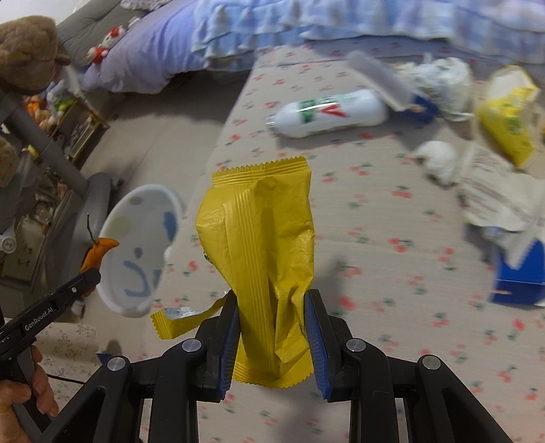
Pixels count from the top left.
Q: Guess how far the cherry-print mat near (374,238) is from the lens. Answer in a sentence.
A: The cherry-print mat near (374,238) lies at roughly 19.3 centimetres from the camera.
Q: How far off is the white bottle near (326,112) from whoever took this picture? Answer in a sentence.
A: The estimated depth of the white bottle near (326,112) from the camera is 21.5 centimetres.
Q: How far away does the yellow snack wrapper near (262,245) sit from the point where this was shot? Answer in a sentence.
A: The yellow snack wrapper near (262,245) sits 9.7 centimetres from the camera.
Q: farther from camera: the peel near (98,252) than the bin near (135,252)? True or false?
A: false
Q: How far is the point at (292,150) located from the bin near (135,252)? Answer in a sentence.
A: The bin near (135,252) lies at a distance from the point at (292,150) of about 32.8 centimetres.
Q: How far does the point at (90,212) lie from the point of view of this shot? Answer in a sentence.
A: The point at (90,212) sits 78.0 centimetres from the camera.
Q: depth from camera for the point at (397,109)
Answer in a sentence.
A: Along the camera's viewing axis, the point at (397,109) is 18.2 centimetres out.
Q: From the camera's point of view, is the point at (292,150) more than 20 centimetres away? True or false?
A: true
